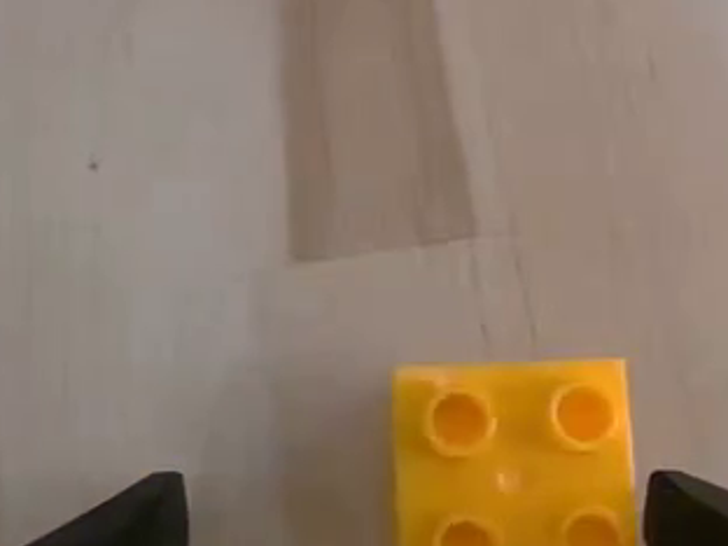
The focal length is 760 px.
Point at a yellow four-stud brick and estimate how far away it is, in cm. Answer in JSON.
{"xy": [512, 486], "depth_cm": 9.8}
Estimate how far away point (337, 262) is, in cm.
12.3
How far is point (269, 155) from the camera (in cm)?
12.5
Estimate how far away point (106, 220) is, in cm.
12.3
